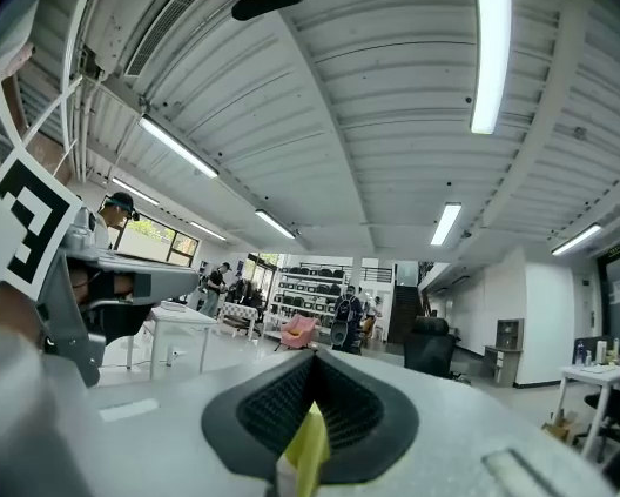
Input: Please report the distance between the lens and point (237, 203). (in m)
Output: ~3.59 m.
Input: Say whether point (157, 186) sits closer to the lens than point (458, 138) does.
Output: No.
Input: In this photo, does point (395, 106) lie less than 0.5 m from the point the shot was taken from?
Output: No.
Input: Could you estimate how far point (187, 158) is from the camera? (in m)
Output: ~1.88 m.
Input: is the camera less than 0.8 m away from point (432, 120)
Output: No.
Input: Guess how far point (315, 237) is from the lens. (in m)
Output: ~4.62 m.
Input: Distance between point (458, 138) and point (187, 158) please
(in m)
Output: ~3.06 m.
